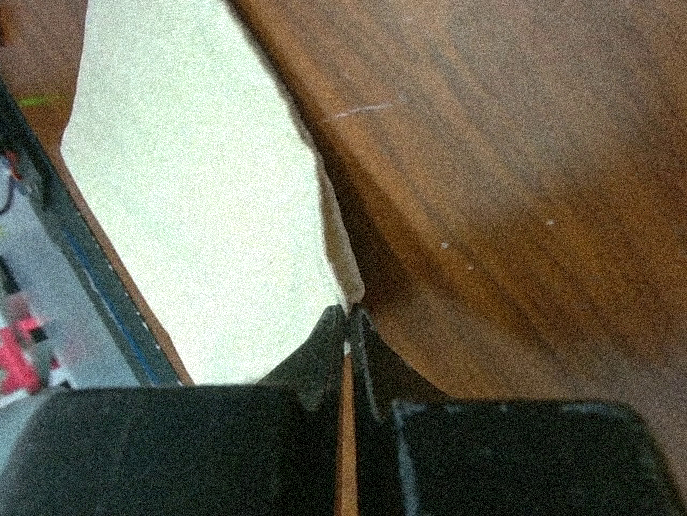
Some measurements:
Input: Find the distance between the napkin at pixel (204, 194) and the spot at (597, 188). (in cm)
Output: 19.7 centimetres
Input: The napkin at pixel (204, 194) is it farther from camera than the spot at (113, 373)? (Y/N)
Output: N
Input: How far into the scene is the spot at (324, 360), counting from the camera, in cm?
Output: 9.4 centimetres
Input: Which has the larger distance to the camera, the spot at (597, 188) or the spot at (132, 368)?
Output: the spot at (132, 368)
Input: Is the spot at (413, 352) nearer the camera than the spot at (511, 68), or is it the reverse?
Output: the spot at (511, 68)
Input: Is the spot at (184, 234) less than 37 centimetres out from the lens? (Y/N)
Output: Y
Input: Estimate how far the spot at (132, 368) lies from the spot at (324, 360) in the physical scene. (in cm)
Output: 45.7 centimetres
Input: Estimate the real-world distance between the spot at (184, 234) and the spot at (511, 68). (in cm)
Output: 22.1 centimetres
